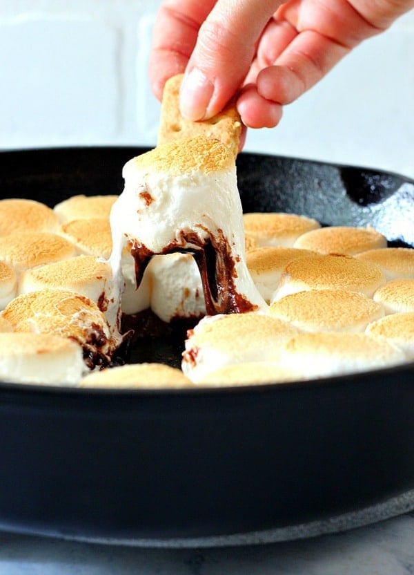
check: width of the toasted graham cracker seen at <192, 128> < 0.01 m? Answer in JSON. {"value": false}
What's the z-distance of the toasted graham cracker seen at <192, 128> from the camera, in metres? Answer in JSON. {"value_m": 0.475}
